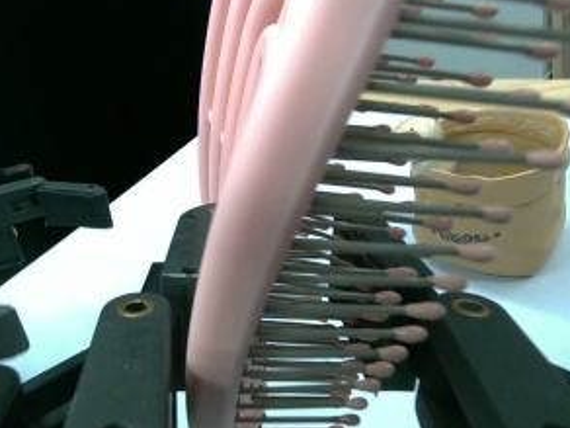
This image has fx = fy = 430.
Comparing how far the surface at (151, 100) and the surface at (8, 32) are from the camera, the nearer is the surface at (8, 32).
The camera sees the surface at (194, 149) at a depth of 574 millimetres.
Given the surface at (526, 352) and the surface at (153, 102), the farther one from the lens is the surface at (153, 102).
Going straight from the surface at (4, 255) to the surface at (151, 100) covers 1199 millimetres.
